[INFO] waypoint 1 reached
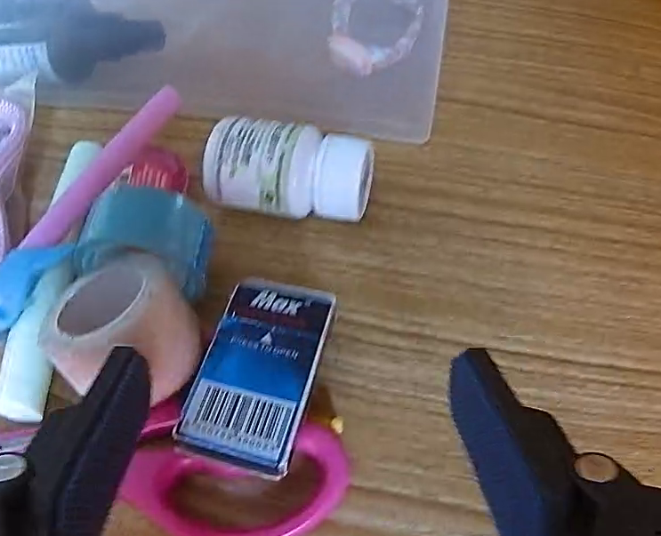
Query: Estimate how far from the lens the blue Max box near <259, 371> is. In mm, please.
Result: 131 mm
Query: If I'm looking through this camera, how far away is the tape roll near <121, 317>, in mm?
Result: 121 mm
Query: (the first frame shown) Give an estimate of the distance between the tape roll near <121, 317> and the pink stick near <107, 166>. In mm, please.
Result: 60 mm
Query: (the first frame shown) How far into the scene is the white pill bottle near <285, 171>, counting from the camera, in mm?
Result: 158 mm
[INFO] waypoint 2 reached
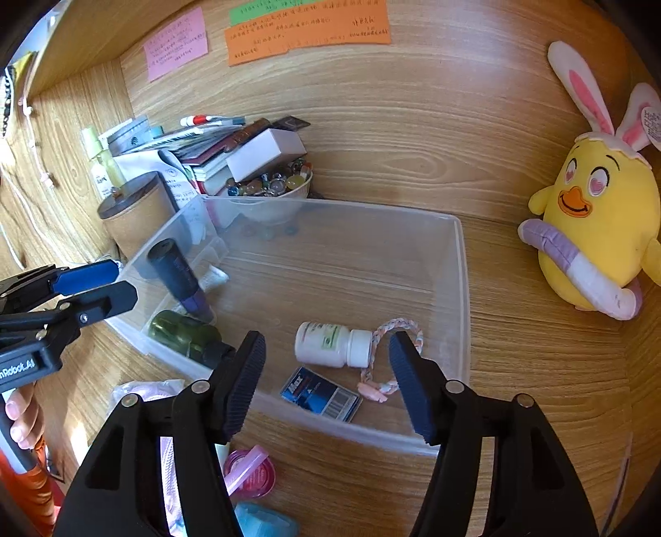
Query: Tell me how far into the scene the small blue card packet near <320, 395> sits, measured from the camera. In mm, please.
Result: 157 mm
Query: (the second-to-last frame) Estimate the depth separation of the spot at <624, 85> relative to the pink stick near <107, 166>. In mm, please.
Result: 56 mm
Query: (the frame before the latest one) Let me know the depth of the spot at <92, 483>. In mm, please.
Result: 76 mm
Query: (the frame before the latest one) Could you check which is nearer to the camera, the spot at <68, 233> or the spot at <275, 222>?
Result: The spot at <68, 233>
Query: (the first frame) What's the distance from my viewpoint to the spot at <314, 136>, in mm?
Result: 163 mm
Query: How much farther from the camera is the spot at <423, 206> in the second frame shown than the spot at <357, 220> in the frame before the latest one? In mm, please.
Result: 144 mm
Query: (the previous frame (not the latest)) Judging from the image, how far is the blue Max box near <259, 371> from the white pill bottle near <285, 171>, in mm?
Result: 60 mm
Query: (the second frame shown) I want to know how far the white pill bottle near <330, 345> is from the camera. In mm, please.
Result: 158 mm
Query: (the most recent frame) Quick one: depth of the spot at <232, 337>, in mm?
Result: 207 mm
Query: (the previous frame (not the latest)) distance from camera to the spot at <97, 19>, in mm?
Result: 175 mm
